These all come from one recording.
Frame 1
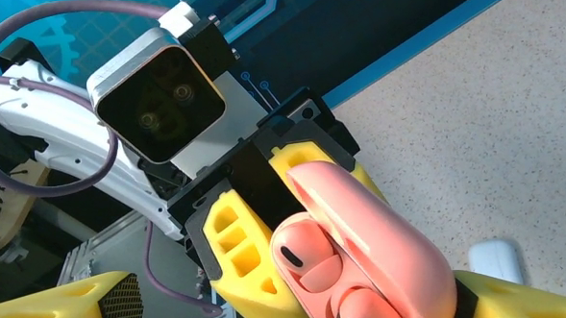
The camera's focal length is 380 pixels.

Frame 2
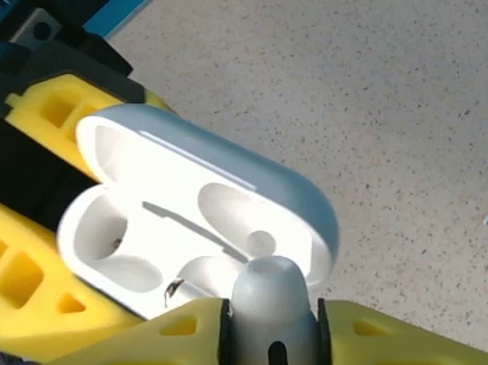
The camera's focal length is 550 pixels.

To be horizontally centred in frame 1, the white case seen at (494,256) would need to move left.
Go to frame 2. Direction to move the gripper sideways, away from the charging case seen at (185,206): right.
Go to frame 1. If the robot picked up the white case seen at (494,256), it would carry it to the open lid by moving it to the left in the frame.
